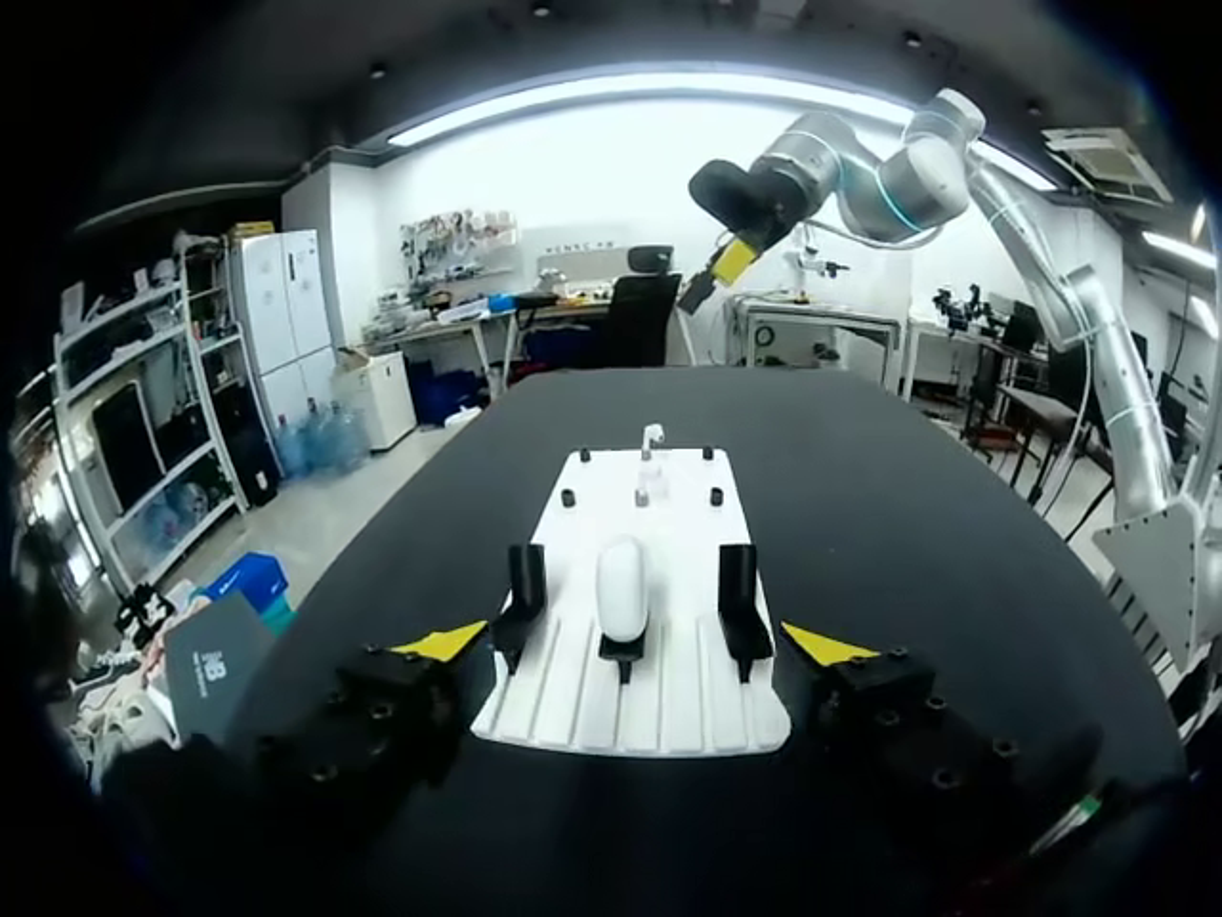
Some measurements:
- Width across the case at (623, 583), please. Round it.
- 2 cm
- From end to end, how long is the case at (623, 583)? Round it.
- 5 cm
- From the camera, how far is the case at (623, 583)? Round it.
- 18 cm
